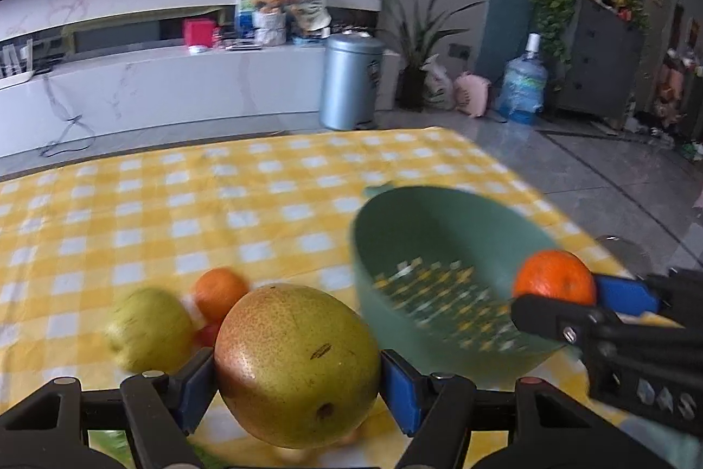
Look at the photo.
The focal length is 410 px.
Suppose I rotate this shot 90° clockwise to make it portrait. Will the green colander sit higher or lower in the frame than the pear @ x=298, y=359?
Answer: Lower.
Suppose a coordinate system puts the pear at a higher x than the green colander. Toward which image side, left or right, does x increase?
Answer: Left.
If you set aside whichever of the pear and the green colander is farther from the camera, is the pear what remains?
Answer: Yes.
